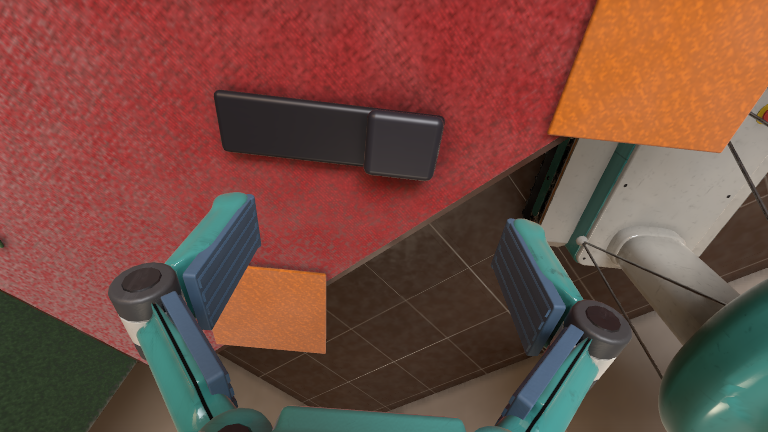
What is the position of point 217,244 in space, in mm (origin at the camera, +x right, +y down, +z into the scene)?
(-51, 9, 103)

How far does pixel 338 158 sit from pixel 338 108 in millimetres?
37

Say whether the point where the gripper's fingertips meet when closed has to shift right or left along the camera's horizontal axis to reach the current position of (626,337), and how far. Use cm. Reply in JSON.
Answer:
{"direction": "right", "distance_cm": 6.4}

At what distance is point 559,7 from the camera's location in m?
0.200

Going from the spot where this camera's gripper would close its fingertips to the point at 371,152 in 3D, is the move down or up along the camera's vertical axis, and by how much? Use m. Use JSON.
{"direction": "up", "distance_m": 0.050}

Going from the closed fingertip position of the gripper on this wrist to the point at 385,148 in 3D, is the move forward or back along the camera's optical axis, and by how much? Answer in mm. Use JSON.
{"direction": "forward", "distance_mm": 97}

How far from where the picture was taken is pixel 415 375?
1.682 meters

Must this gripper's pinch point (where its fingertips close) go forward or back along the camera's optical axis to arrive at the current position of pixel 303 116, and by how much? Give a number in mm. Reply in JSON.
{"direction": "forward", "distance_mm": 96}

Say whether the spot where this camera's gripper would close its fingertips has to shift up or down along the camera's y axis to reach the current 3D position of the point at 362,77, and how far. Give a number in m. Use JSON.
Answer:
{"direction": "up", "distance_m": 0.098}

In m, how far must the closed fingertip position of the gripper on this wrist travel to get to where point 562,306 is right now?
0.069

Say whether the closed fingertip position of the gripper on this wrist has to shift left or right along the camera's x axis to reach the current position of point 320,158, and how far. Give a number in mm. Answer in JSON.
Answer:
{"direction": "left", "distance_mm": 45}

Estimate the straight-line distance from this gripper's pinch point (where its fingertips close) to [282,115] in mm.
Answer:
140

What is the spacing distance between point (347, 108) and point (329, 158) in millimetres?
40

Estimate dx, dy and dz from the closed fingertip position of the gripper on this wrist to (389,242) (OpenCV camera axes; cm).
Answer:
(0.7, 1.8, 16.7)

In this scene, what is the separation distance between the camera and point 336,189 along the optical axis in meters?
0.274

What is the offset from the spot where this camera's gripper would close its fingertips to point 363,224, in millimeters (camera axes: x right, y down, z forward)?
(-16, 2, 157)

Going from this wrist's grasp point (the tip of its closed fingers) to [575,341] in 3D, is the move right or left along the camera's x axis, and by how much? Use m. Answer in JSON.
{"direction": "right", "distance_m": 0.050}

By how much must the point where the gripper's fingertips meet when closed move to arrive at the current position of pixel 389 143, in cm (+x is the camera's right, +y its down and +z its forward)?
(0.5, -5.5, 9.5)

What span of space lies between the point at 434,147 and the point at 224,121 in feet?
0.485

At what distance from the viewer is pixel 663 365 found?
1.226 m
